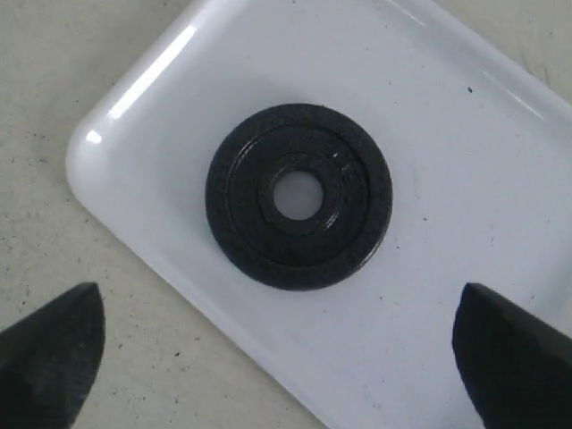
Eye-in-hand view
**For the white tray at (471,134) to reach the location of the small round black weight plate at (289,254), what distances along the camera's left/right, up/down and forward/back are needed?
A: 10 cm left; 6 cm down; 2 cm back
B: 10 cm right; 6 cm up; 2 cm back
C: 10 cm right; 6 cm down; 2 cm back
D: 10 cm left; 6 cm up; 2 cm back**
A

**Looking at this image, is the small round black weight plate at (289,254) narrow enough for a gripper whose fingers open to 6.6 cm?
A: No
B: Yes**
A

